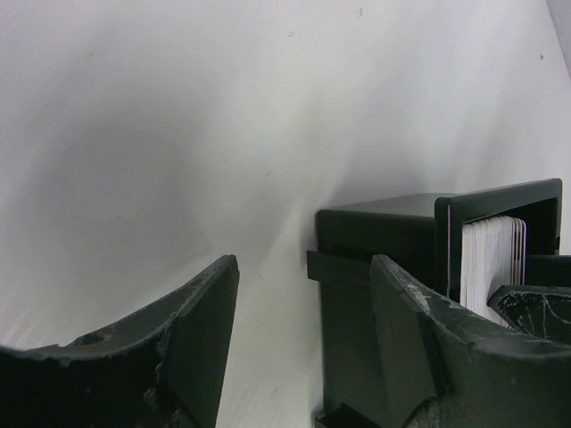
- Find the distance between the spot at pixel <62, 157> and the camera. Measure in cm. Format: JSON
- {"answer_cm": 12.4}
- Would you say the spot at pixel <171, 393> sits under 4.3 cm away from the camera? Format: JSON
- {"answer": false}
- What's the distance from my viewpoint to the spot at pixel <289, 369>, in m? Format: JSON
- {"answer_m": 0.188}
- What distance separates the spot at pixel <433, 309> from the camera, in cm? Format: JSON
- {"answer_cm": 8.8}
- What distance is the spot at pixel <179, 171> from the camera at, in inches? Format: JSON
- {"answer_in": 5.8}
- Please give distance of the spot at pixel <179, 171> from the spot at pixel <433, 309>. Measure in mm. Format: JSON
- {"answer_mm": 103}
